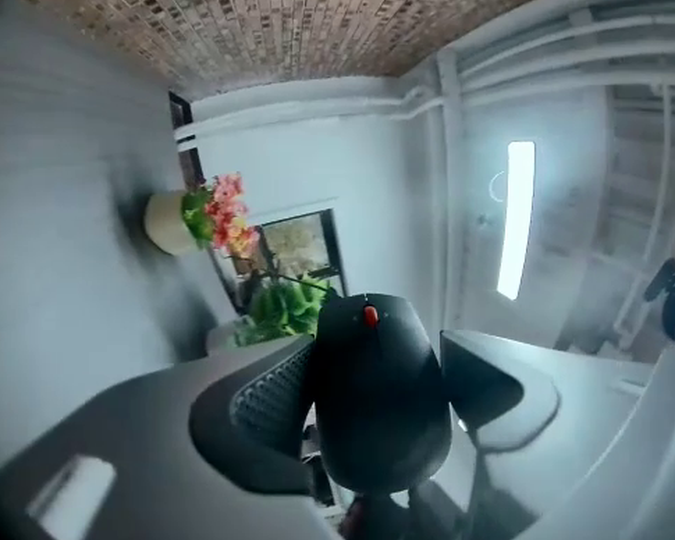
Question: What is the distance between the camera and the point at x=305, y=144, in m?
Answer: 1.92 meters

Question: What is the distance between the camera and the point at x=329, y=68, in m?
Answer: 1.44 meters

Question: What is the distance between the camera and the point at x=486, y=265, in m?
Answer: 2.22 meters

Question: What is the distance between the camera and the point at x=334, y=146, in m?
Answer: 1.99 meters

Question: What is the distance between the camera and the point at x=334, y=194, in m?
Answer: 2.26 meters

Question: What is the distance between the camera and the point at x=363, y=258, in m?
Answer: 2.75 meters

Question: distance from camera to the point at x=482, y=315, in m?
Answer: 2.54 meters

